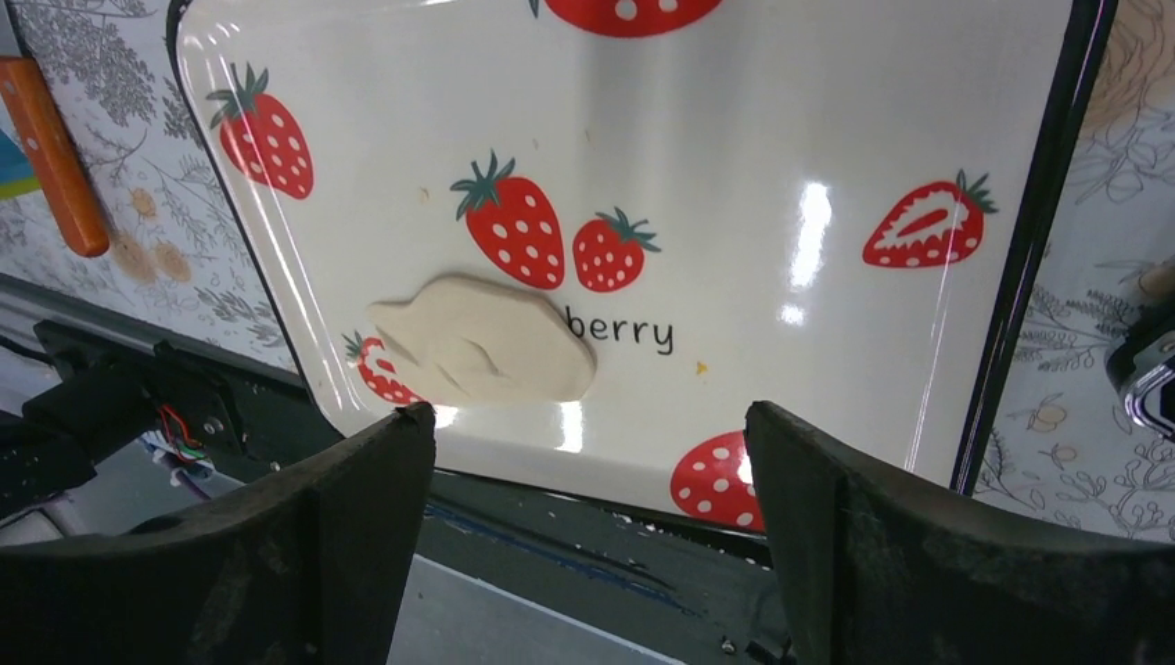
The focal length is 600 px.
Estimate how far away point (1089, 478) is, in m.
0.235
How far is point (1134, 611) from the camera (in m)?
0.046
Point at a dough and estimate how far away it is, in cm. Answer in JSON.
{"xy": [482, 345], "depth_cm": 30.9}
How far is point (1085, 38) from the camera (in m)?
0.163
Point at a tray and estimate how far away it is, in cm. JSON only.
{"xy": [719, 166], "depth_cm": 22.3}
